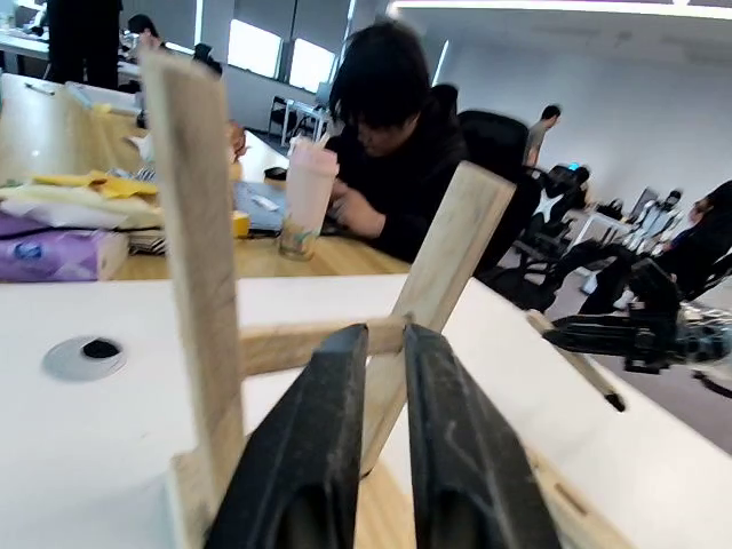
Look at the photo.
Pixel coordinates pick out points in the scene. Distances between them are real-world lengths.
what is distance between pixel (675, 342) and pixel (444, 312)
Tell me briefly. -> That's roughly 25.8 cm.
Which sits in front relative to the camera, pixel (312, 167) or pixel (437, 262)? Tell me briefly. -> Pretty sure it's pixel (437, 262).
depth check: pixel (444, 312) vs pixel (100, 365), which is farther
Tell me briefly. -> It would be pixel (100, 365).
For this image, is the camera closer to pixel (118, 224) or not, when compared with pixel (675, 342)? (yes/no) -> no
How far back from the lens is pixel (63, 340)? Tell me briefly. -> Somewhere near 29.3 cm.
